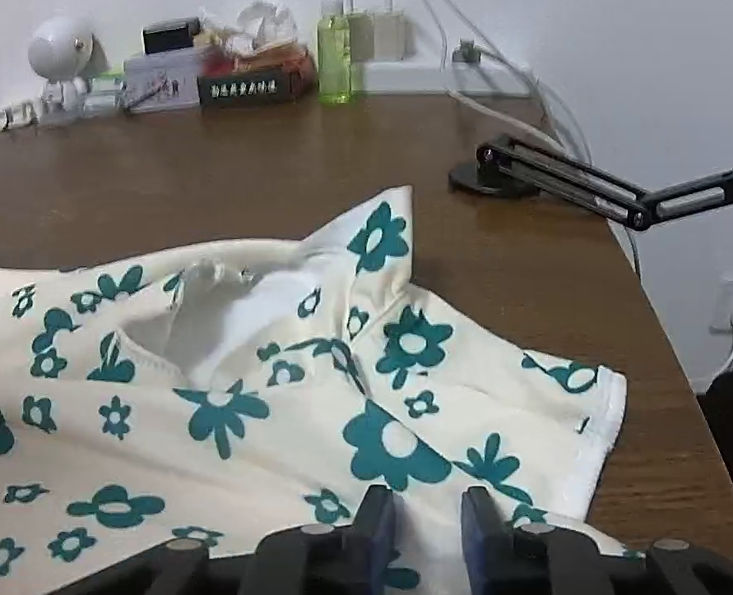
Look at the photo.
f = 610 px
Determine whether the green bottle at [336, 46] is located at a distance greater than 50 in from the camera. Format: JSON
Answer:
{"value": false}
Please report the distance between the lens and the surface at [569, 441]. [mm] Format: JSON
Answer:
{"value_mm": 181}
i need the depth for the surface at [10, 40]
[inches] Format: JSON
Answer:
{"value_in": 27.7}
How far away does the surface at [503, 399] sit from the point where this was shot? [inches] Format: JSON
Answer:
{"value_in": 7.8}
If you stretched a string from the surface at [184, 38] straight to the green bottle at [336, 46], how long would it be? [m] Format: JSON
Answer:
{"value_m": 0.188}
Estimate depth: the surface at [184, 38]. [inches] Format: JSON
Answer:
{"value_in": 25.4}
